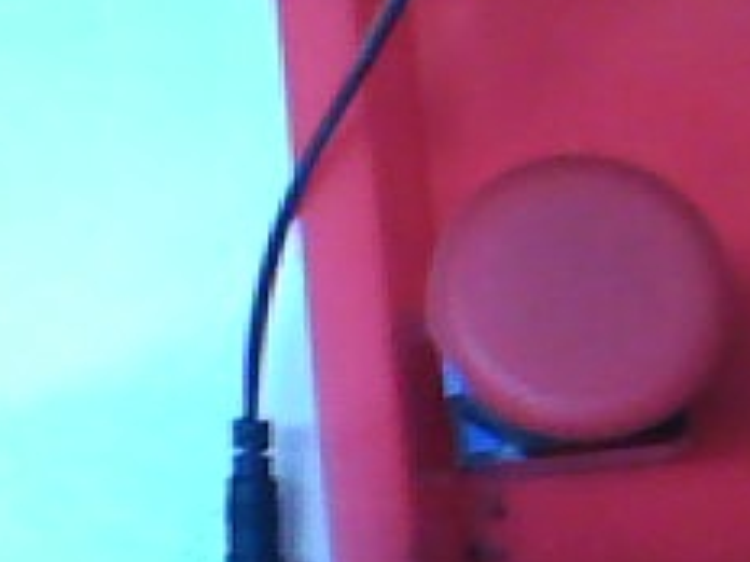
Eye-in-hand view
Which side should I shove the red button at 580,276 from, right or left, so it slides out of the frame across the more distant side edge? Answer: Right
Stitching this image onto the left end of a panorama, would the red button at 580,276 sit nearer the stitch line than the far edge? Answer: Yes
